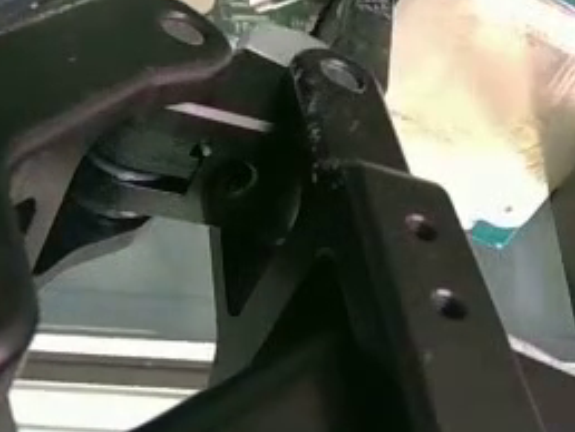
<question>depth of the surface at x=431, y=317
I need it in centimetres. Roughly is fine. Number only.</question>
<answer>8</answer>
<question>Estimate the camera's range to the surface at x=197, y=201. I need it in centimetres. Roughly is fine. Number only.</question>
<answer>11</answer>
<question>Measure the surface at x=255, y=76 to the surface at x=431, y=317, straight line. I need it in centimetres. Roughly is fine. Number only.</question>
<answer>5</answer>
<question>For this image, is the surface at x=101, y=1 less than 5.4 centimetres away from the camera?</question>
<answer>no</answer>
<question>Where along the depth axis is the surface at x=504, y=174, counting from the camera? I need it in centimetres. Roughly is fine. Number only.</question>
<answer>15</answer>
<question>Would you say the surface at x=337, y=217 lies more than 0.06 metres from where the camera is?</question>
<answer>yes</answer>
